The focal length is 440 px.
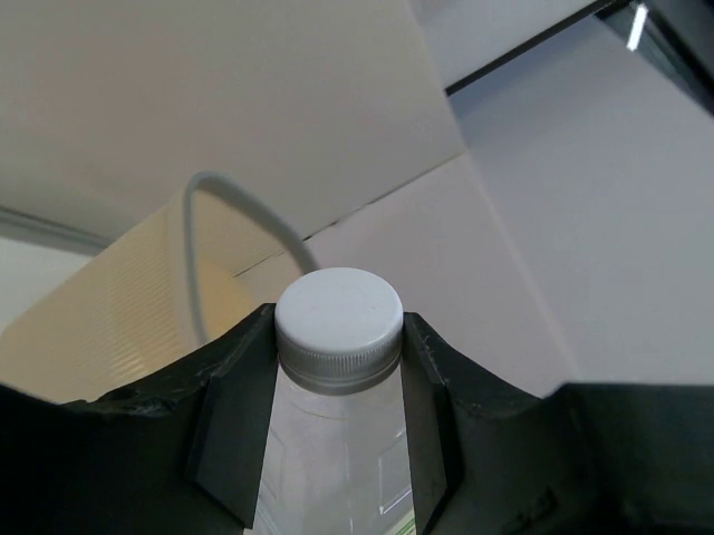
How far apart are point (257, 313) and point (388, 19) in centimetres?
47.5

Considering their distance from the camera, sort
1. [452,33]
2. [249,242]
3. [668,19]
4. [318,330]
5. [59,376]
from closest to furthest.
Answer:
1. [318,330]
2. [59,376]
3. [249,242]
4. [452,33]
5. [668,19]

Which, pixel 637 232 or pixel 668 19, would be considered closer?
pixel 637 232

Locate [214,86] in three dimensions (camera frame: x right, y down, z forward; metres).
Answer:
(-0.161, -0.210, 0.494)

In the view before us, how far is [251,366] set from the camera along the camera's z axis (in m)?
0.109

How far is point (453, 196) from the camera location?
0.818 metres

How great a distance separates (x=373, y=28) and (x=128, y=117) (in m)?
0.297

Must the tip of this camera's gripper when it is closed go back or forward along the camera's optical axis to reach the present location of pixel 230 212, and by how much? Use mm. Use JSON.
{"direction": "forward", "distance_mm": 342}

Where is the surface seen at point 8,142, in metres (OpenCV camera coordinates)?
(-0.377, -0.140, 0.468)

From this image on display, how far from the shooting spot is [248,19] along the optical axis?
0.434 meters

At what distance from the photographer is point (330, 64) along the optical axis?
0.524 meters

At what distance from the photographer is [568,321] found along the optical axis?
69.5 cm

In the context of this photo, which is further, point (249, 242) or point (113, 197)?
point (113, 197)

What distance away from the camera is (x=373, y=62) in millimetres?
549

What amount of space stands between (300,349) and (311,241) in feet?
2.644

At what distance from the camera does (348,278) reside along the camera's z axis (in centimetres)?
14.5

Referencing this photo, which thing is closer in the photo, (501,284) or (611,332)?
(611,332)

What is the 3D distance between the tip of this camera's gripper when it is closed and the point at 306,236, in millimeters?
788

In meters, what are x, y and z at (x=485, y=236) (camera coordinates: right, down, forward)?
(0.228, -0.062, 0.777)

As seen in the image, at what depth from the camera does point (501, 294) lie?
74.5cm

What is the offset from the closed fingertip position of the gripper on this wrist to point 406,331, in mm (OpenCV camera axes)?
(20, 0, -24)

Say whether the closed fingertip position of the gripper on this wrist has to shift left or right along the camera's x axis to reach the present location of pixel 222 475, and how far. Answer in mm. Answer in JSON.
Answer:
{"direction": "left", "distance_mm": 21}

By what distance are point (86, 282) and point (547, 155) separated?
0.721m

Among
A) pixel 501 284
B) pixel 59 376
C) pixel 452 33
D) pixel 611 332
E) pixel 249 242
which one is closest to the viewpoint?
pixel 59 376

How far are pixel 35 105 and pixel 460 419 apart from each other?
54.4cm

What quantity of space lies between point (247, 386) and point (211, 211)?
402mm

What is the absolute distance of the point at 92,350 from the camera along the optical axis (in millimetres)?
388
